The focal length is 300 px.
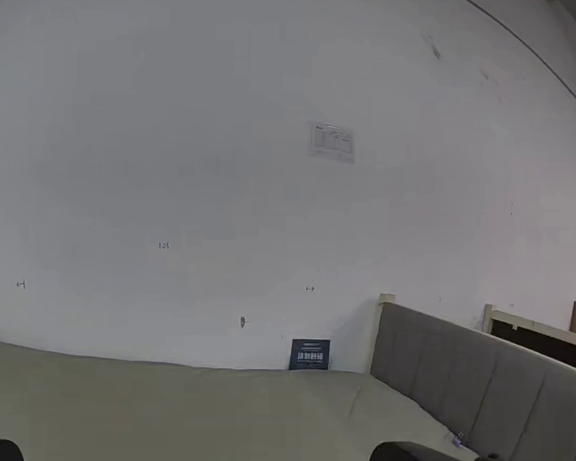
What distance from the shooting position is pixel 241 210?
1203 mm

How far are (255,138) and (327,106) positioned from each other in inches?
15.14

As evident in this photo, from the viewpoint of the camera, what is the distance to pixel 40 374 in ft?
2.171

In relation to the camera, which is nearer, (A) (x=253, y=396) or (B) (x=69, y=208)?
(A) (x=253, y=396)

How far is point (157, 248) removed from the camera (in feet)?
3.598

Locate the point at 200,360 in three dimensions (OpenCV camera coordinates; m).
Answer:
(-0.340, 0.520, 1.108)

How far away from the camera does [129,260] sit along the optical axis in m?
1.060

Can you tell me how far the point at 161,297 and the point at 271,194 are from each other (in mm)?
605

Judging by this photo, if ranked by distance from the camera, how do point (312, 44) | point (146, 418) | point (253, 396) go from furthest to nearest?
point (312, 44)
point (253, 396)
point (146, 418)

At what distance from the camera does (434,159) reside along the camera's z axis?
4.952ft

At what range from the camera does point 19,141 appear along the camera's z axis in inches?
37.22

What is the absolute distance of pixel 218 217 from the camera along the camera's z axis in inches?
46.26

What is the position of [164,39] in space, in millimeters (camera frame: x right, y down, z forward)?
(-479, -899, 1159)

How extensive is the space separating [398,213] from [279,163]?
0.599m

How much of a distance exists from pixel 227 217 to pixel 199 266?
22.0cm

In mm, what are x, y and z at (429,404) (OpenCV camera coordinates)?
(480, 495, 800)

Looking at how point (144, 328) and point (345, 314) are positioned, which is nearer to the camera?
point (144, 328)

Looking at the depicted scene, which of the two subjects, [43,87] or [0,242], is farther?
[43,87]

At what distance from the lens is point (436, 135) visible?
1.532m

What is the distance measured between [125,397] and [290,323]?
2.388ft

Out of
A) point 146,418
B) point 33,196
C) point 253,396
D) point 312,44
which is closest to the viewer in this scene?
point 146,418

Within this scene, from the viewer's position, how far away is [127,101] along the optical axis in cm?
109.8

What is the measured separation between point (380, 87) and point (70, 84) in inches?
56.64
